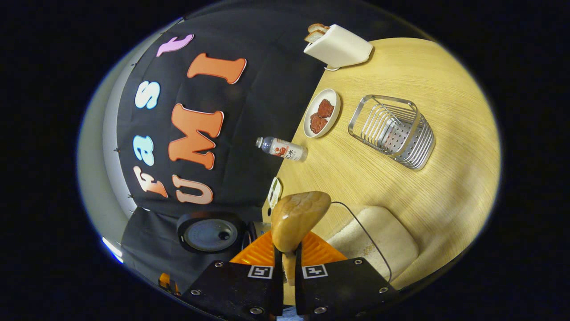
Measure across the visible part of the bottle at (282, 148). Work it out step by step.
Physical span ≈ 18.2 cm
Opposite edges: (256, 140), (306, 156)
Span in pixels = √((306 - 256)² + (156 - 140)²) = 52 px
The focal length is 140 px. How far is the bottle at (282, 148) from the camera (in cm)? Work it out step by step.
Distance from the camera = focal length × physical span / span in pixels = 140 × 18.2 / 52 = 49.0 cm
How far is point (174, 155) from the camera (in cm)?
65.0
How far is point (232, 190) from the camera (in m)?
0.873
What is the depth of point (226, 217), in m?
0.374
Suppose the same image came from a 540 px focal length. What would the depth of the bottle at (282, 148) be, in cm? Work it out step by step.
Distance from the camera = focal length × physical span / span in pixels = 540 × 18.2 / 52 = 189.0 cm
